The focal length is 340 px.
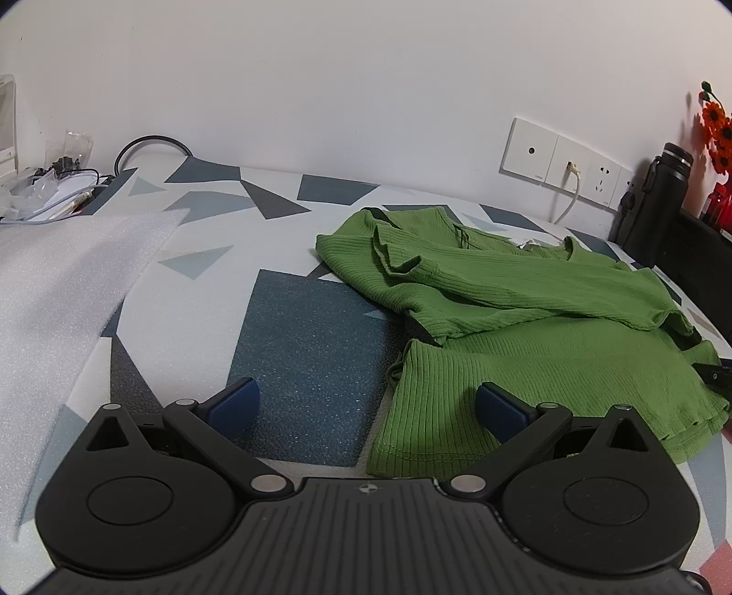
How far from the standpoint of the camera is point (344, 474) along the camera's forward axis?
132 millimetres

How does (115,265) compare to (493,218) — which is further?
(493,218)

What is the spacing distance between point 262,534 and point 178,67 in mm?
551

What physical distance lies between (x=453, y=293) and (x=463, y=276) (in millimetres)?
17

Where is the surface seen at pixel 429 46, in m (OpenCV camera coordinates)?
(0.088, -0.358, 0.371)

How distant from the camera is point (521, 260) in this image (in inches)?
11.72

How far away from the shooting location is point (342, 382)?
0.176 metres

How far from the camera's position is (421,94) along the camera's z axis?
415mm

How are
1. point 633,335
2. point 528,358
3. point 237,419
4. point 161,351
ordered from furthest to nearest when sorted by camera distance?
1. point 633,335
2. point 528,358
3. point 161,351
4. point 237,419

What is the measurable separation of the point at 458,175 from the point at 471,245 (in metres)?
0.199

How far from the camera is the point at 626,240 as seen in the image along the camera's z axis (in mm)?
523

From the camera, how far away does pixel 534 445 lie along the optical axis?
0.072 metres

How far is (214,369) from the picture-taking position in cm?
16.4

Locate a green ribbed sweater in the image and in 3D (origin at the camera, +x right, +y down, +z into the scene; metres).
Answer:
[525,320], at (0.121, 0.013, 0.240)

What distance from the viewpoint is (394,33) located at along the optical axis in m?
0.359

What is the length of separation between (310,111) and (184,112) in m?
0.194

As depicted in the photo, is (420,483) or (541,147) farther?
(541,147)

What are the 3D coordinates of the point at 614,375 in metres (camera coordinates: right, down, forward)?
(0.178, 0.052, 0.194)
